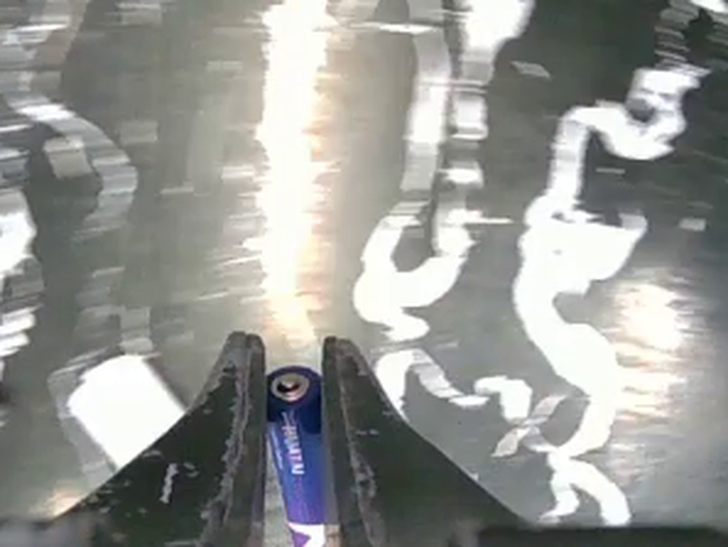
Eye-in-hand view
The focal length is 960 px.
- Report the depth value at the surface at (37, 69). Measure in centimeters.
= 25.3
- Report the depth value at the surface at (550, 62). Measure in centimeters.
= 21.2
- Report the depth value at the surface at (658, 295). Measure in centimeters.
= 22.3
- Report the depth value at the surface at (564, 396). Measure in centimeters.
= 23.8
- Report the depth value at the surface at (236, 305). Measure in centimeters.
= 25.8
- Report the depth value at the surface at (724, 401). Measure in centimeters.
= 22.7
